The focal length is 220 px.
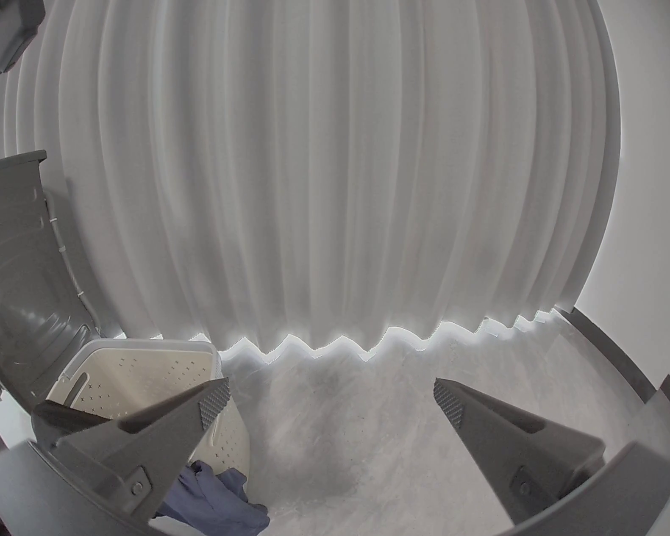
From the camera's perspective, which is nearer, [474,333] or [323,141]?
[323,141]

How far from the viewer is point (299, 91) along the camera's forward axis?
1.472ft

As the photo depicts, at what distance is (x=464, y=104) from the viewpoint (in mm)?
472

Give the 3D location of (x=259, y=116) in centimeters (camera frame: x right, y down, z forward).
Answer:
(-17.9, -37.1, 45.8)

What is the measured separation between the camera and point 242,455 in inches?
15.33

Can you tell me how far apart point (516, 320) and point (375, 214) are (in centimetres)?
93.4

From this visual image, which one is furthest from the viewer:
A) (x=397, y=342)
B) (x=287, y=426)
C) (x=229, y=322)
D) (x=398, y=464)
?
(x=397, y=342)

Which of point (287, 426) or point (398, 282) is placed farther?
point (398, 282)

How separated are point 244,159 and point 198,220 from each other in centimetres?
22.3

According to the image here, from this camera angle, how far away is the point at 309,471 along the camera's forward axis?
435mm

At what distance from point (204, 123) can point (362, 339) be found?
33.91 inches

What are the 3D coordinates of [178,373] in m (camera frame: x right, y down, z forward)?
(-0.353, 0.240, 0.404)

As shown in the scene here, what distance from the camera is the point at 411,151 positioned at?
0.51m

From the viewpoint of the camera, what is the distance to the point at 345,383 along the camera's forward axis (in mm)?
693

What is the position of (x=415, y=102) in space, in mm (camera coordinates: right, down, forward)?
(204, -413, 460)

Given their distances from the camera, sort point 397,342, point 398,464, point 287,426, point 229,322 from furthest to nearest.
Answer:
point 397,342 → point 229,322 → point 287,426 → point 398,464

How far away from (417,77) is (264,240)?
0.60 metres

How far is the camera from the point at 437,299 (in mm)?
744

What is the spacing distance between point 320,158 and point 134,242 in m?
0.63

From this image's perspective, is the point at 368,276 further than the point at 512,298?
No

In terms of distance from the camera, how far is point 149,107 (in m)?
0.44

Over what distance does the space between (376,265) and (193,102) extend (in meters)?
0.68

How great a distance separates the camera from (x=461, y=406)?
0.08 metres
